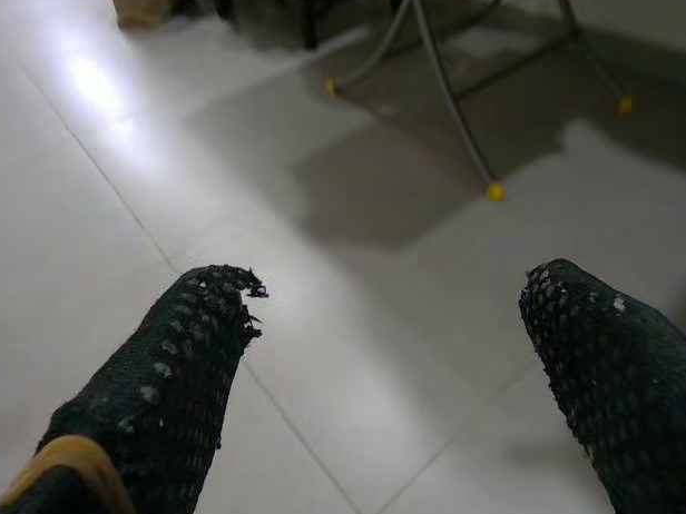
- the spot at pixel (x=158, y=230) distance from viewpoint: 36.0 inches
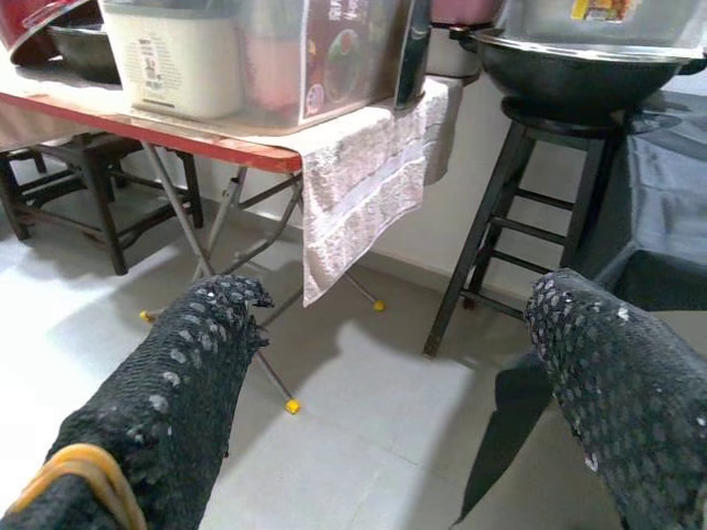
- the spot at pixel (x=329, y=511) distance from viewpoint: 35.4 inches
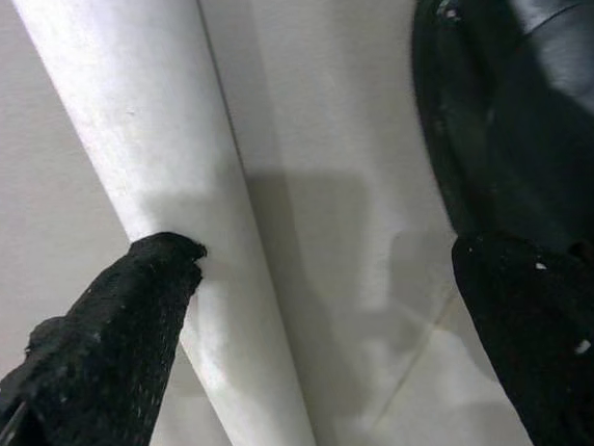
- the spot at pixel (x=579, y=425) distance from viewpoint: 2.4 inches
